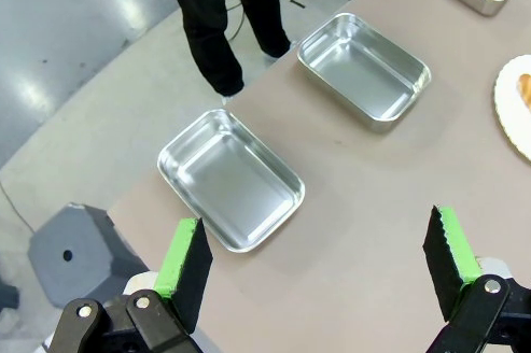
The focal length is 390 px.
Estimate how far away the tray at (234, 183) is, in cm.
52.3
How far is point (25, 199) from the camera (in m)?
1.521
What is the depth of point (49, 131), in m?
1.677
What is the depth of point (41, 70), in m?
1.855
